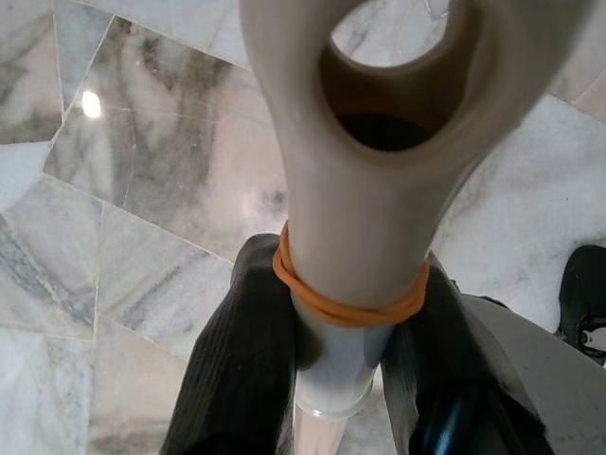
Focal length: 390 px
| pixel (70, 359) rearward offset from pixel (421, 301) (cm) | 72.5 |
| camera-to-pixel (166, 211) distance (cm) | 72.0 |
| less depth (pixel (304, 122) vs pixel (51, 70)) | pixel (304, 122) |
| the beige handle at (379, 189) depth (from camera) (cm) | 6.8 |
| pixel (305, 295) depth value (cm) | 6.2 |
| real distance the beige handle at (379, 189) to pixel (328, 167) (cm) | 1.0 |
